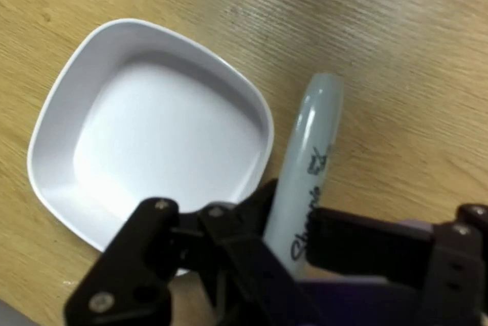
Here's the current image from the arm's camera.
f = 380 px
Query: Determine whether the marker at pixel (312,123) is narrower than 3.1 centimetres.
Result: Yes
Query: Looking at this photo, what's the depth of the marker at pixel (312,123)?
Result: Around 14.1 centimetres
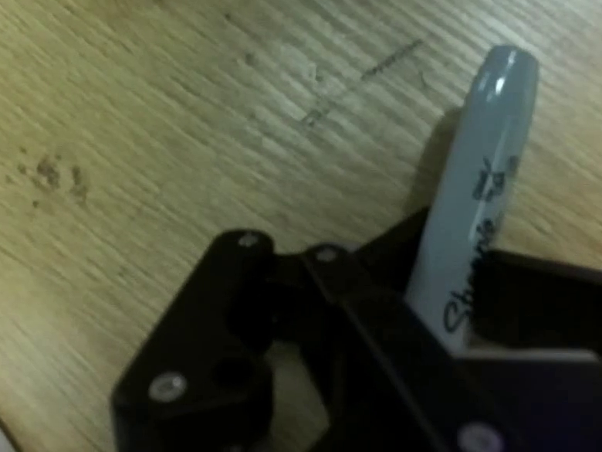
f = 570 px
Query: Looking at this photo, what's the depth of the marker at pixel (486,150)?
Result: Around 13.8 centimetres
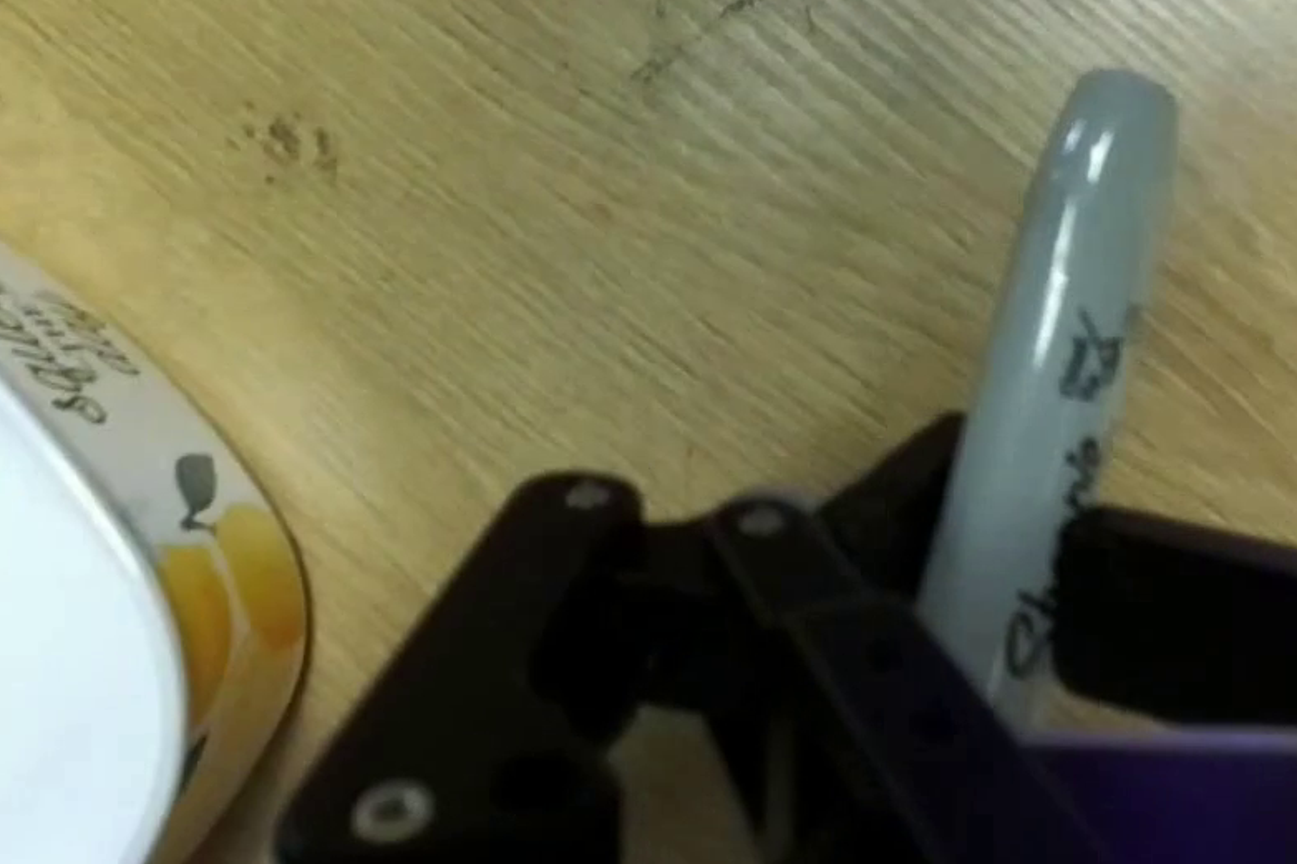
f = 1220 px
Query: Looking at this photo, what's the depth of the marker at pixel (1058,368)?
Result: Around 13.8 centimetres
